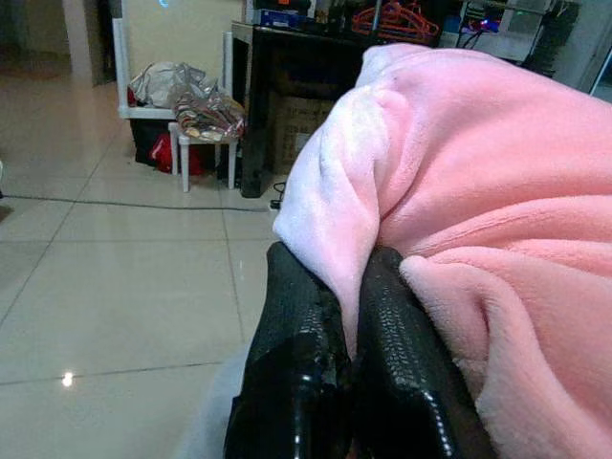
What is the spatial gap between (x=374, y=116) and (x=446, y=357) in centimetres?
6.3

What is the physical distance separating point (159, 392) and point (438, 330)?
3.184ft

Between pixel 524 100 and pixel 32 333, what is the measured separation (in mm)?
1155

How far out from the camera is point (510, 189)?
0.098 m

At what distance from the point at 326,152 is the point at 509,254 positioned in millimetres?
48

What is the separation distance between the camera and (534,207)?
0.086m

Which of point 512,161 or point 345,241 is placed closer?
point 345,241

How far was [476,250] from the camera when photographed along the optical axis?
0.074 meters

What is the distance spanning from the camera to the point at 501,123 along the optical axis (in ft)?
0.362

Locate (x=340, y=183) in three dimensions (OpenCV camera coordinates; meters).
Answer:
(0.007, -0.010, 0.088)

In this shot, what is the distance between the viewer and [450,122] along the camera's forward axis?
0.108m

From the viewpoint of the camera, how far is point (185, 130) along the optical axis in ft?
4.760

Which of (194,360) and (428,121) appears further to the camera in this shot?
(194,360)

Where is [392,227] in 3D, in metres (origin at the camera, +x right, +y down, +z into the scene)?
(0.021, 0.000, 0.098)

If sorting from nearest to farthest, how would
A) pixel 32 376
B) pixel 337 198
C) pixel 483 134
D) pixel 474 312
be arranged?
pixel 474 312, pixel 337 198, pixel 483 134, pixel 32 376

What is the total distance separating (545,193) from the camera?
9.7 centimetres

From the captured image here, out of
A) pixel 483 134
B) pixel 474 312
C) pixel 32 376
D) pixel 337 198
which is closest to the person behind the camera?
pixel 474 312

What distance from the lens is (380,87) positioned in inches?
4.34

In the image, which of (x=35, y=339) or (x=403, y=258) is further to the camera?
(x=35, y=339)

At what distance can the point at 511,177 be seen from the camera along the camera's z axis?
101 millimetres

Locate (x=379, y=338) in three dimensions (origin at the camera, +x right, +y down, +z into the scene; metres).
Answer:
(0.011, 0.017, 0.060)

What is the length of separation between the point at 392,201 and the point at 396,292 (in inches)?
1.31
